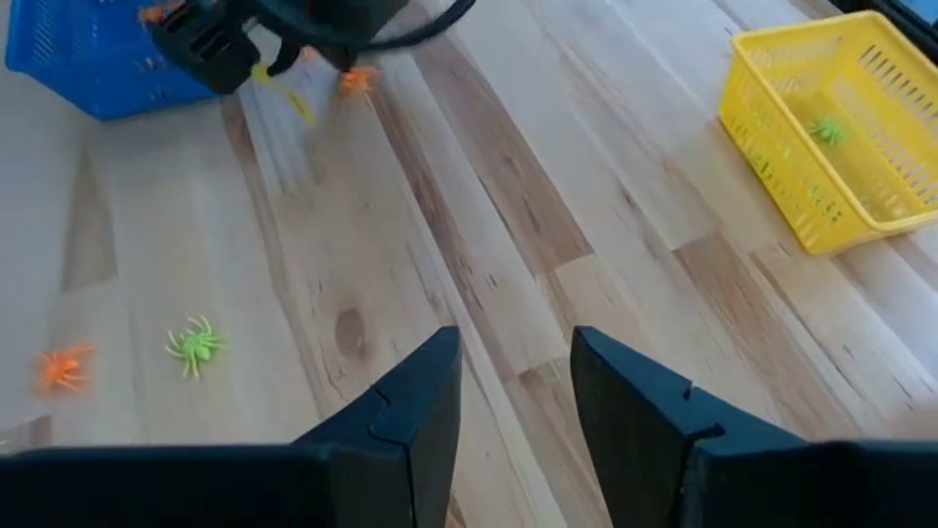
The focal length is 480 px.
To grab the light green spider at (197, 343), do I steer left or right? left
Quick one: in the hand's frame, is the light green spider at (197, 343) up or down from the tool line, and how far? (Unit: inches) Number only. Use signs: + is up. -3.0
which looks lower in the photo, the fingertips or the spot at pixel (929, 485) the spot at pixel (929, 485)
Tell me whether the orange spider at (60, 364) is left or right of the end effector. left
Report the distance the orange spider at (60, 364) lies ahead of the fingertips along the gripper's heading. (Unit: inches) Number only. 4.8
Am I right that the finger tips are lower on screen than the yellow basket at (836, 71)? yes
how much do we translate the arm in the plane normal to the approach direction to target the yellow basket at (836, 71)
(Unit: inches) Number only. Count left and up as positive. [-9.7, 2.6]
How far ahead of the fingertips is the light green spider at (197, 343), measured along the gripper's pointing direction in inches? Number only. 5.2
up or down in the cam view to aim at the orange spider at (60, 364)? down
